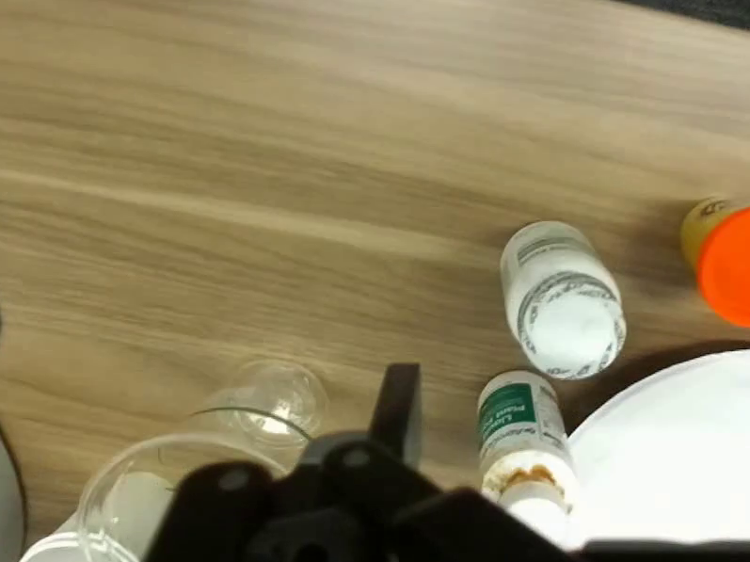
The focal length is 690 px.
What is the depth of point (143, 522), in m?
0.33
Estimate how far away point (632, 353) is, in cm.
35.3
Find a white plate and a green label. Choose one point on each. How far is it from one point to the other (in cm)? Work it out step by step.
White plate: at (694, 476), depth ~ 37.3 cm
Green label: at (505, 409), depth ~ 31.8 cm
Offset in the image plane ~ 11.3 cm
Depth offset = 37.3 - 31.8 = 5.5 cm
Distance = sqrt(offset in the image plane**2 + depth offset**2) = sqrt(11.3**2 + 5.5**2) = 12.6 cm
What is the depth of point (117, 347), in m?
0.35
